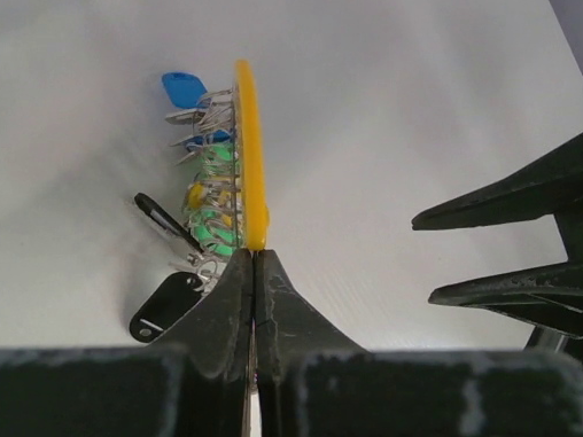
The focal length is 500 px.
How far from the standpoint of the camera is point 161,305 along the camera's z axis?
0.843 feet

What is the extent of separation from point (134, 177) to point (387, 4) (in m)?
0.272

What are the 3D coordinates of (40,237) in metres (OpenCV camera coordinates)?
(-0.123, 0.010, 0.236)

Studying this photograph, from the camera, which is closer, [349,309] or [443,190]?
[349,309]

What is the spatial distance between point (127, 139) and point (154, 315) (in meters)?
0.097

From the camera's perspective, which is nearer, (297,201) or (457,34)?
(297,201)

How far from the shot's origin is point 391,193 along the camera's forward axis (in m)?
0.392

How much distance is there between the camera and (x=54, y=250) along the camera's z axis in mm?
238

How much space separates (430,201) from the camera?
420mm

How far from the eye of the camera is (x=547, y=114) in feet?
1.837

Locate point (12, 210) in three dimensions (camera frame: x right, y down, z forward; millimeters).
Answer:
(-134, -4, 229)

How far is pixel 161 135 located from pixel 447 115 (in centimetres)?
27.5

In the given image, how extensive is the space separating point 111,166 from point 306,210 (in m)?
0.134

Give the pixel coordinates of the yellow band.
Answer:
[248,153]

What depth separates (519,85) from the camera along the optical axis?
0.531 metres

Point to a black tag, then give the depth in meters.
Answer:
[162,306], 0.257 meters

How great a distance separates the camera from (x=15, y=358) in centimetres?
3.3

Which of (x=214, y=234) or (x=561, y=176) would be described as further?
(x=214, y=234)

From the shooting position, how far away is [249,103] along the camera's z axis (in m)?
0.157
